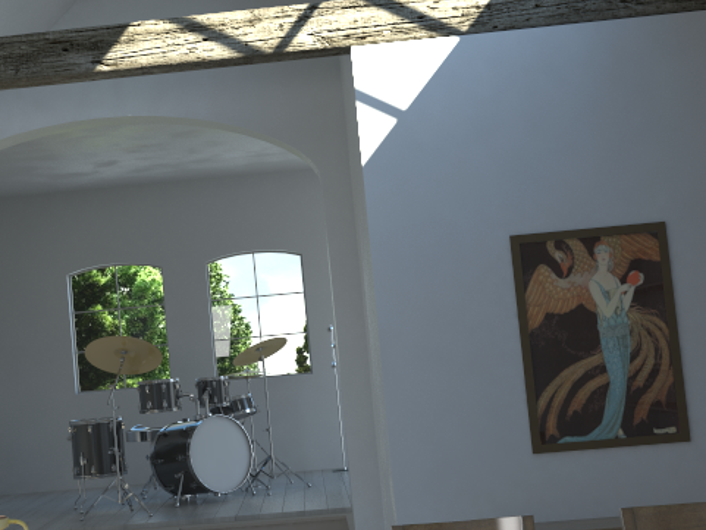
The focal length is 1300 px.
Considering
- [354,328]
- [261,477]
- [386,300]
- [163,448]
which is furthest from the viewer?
[261,477]

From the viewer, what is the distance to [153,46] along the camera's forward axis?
21.1ft

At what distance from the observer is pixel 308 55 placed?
657 centimetres

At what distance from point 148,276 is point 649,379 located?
24.0 feet

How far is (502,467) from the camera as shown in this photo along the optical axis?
20.8ft

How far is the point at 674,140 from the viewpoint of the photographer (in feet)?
21.3

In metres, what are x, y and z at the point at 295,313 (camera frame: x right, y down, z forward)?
(-0.57, 0.48, 12.88)

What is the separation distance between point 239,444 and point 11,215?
3860 millimetres

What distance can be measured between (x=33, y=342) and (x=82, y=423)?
259 cm

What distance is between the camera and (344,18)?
648 cm

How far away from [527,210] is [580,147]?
1.31 ft

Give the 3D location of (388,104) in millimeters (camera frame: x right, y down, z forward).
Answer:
(168, -784, 6438)

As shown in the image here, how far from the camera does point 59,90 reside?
302 inches

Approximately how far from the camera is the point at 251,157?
1184 centimetres

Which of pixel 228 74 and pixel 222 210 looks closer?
pixel 228 74

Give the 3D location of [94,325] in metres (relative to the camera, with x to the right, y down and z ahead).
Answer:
(-2.57, 0.60, 12.79)

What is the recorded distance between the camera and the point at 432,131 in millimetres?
6436

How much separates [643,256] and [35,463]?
787cm

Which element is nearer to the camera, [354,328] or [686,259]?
[686,259]

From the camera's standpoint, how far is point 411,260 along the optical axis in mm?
6389

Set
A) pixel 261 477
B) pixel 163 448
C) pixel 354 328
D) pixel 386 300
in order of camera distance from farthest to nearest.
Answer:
1. pixel 261 477
2. pixel 163 448
3. pixel 354 328
4. pixel 386 300

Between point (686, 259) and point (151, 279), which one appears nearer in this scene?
point (686, 259)

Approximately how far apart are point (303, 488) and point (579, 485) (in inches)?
193
